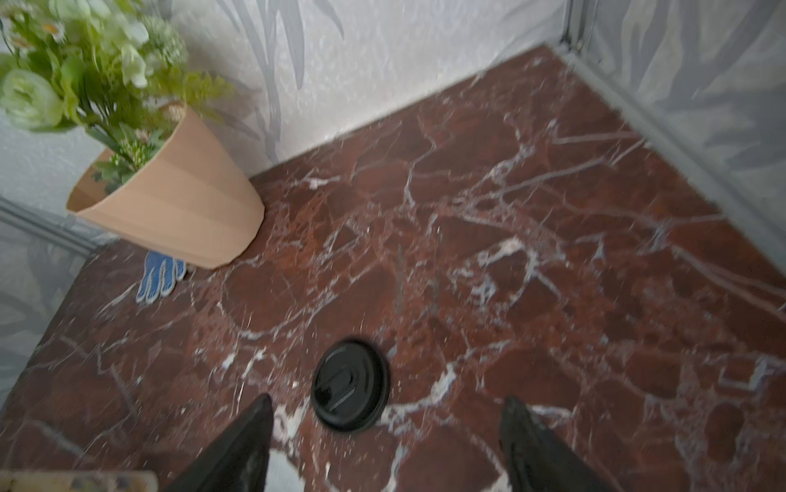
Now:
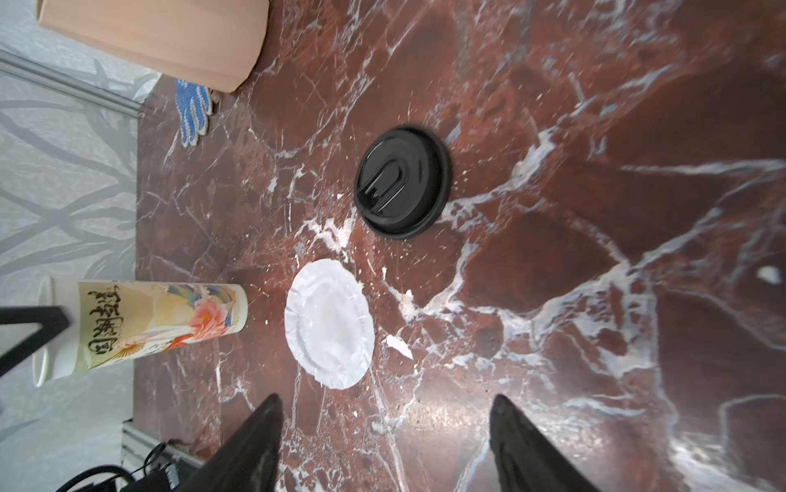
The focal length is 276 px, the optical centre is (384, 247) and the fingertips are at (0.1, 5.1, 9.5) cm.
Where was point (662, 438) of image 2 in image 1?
out of view
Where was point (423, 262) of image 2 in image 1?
[364, 462]
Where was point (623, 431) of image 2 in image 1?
out of view
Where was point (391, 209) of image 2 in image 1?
[342, 410]
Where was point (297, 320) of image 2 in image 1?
out of view
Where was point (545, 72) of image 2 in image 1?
[448, 325]
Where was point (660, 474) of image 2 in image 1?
out of view
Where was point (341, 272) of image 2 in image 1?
[284, 467]
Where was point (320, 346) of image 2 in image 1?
out of view
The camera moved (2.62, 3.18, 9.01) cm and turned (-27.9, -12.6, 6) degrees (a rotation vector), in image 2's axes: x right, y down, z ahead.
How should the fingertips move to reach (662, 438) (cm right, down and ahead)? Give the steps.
Match in image 1: out of view, so can't triangulate
Estimated depth ≈ 14.0 cm
Right of the camera ≈ 14.2 cm
Down from the camera ≈ 9.0 cm
From the fingertips = (right, down, depth) − fingertips = (14.2, 9.0, 14.0) − (0.1, 5.1, 9.5) = (14.1, 3.9, 4.5) cm
If I closed now, would that point be between the fingertips? no
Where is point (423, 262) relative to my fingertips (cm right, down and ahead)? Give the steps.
Match in image 1: (364, 462)
Lens distortion: small, but non-square pixels can throw off triangulation
Estimated depth ≈ 22.3 cm
Right of the camera = (x − centre x) × depth ÷ focal length = (423 − 384) × 22.3 ÷ 276 = 3.2 cm
Down from the camera = (y − centre y) × depth ÷ focal length = (262 − 247) × 22.3 ÷ 276 = 1.2 cm
From the fingertips = (right, down, depth) − fingertips = (3.2, 1.2, 22.3) − (0.1, 5.1, 9.5) = (3.1, -3.9, 12.8) cm
If I closed now, would that point be between the fingertips? no
